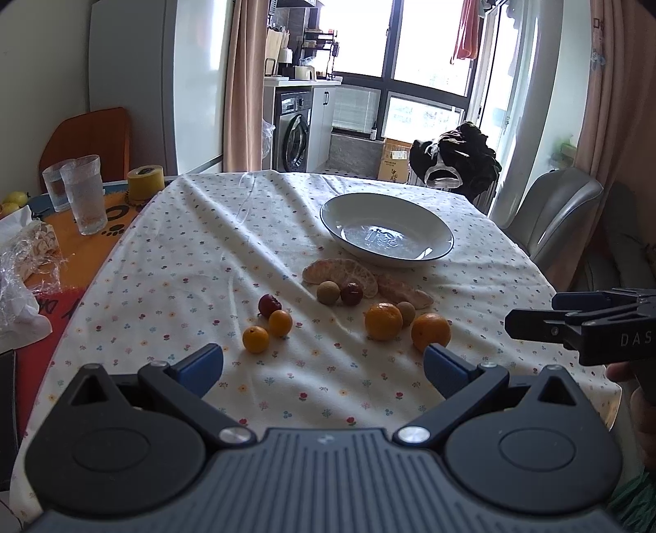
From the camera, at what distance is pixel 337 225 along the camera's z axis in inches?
18.44

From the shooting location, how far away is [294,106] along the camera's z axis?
1805 mm

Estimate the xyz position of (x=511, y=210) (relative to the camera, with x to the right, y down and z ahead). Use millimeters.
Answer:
(937, -317, 1306)

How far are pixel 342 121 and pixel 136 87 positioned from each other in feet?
7.650

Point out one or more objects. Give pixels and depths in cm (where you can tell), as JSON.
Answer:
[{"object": "yellow tape roll", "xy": [146, 183], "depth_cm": 51.5}, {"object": "white bowl", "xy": [388, 230], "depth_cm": 49.7}, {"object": "grey chair", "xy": [550, 213]}]

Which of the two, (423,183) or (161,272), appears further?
(423,183)

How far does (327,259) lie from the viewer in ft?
1.266

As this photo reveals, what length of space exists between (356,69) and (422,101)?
0.711m

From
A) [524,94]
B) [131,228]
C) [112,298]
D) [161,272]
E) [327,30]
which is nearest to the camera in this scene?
[112,298]

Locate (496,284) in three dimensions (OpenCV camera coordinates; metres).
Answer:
(0.266, 0.017, 0.419)

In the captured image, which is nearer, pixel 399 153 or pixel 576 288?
pixel 576 288

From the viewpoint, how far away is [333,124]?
9.271 feet

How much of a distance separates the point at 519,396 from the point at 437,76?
303.3 cm

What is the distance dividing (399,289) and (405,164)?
2.379 meters

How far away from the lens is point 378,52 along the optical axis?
7.596 feet

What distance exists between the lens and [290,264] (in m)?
0.401

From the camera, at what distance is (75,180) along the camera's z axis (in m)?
0.350

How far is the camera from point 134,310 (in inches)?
11.66
